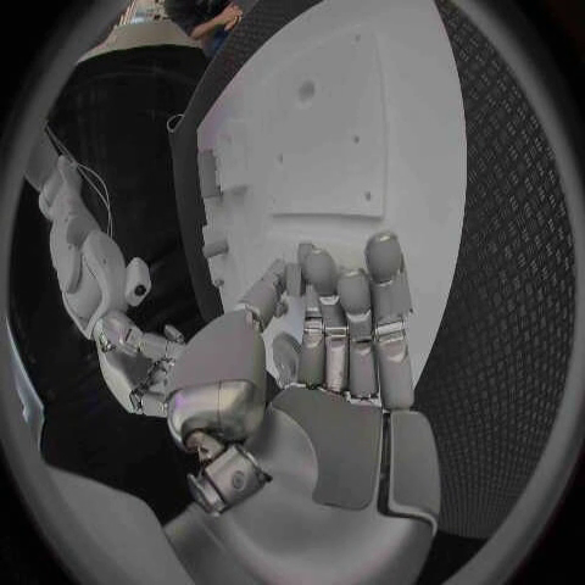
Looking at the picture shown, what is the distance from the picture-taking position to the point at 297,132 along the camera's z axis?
0.352 ft

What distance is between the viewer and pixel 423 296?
92 mm

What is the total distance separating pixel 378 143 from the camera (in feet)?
0.249

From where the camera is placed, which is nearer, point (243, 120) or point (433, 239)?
point (433, 239)

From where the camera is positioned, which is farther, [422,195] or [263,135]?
[263,135]

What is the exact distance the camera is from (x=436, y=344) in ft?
0.313

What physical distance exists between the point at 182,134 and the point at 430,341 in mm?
569

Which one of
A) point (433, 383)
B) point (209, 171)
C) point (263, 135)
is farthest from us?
point (209, 171)

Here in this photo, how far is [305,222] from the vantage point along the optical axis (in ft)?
0.452

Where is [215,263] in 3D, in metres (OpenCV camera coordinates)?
(-0.151, -0.044, 0.292)

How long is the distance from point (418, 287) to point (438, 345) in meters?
0.043

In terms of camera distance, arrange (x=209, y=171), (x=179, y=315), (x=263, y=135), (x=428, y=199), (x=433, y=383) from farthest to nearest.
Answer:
(x=179, y=315) → (x=209, y=171) → (x=263, y=135) → (x=433, y=383) → (x=428, y=199)

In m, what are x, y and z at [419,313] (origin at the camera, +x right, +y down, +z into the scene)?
(0.086, 0.012, 0.097)

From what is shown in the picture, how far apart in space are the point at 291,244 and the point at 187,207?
425mm

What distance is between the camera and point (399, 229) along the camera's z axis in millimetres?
91

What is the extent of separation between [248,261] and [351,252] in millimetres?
144

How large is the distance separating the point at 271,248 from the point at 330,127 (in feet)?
0.368

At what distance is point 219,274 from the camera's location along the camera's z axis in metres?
0.289

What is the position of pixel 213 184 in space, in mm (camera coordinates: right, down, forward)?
(-115, -123, 202)

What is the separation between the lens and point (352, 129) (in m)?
0.082

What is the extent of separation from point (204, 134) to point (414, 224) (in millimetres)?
326

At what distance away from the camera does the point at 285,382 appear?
0.718 feet

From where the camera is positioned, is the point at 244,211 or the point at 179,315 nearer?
the point at 244,211
